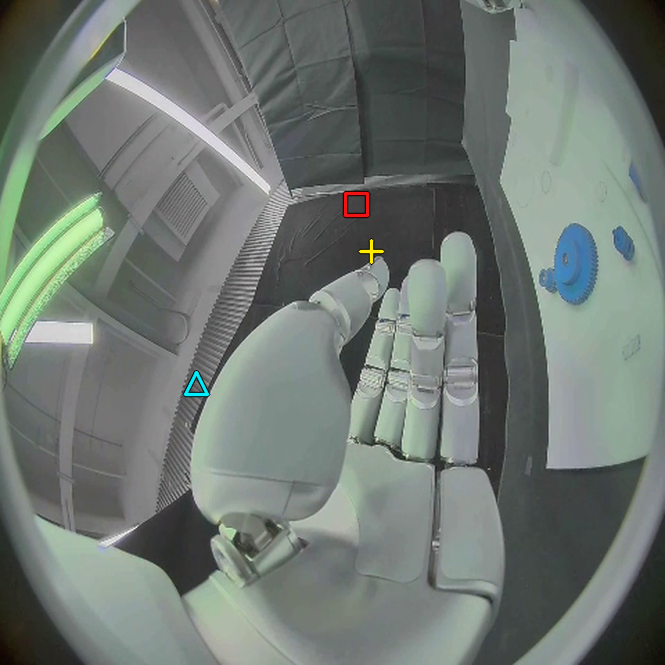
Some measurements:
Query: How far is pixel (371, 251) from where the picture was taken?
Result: About 898 millimetres.
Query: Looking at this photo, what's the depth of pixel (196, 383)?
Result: About 1035 millimetres.
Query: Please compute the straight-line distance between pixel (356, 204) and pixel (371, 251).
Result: About 367 millimetres.
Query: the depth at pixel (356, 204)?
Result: About 1069 millimetres.
